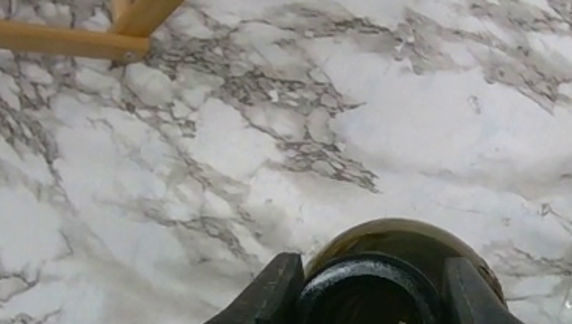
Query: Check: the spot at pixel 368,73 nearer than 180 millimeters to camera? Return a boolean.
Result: False
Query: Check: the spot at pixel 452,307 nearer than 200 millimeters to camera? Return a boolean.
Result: True
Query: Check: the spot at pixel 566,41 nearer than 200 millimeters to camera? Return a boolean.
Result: False
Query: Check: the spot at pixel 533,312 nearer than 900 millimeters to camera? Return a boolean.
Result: True
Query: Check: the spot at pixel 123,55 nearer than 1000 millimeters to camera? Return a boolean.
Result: True
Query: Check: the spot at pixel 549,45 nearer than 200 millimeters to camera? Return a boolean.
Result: False
